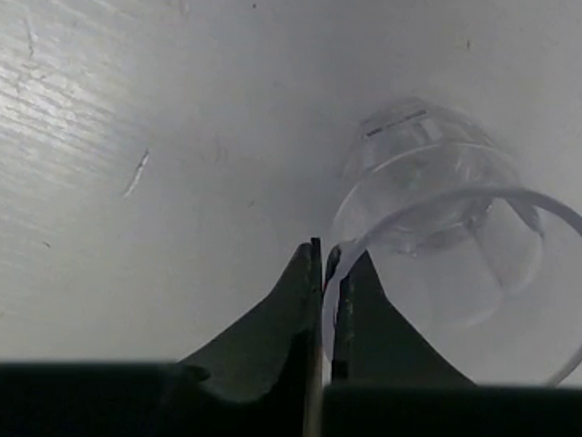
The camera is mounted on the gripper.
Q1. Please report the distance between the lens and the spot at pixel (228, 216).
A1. Along the camera's viewing axis, the spot at pixel (228, 216) is 0.195 meters out.

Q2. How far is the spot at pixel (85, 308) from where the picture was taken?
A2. The spot at pixel (85, 308) has a depth from the camera of 0.203 meters.

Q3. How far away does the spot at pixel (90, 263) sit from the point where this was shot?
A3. The photo places the spot at pixel (90, 263) at a depth of 0.196 meters.

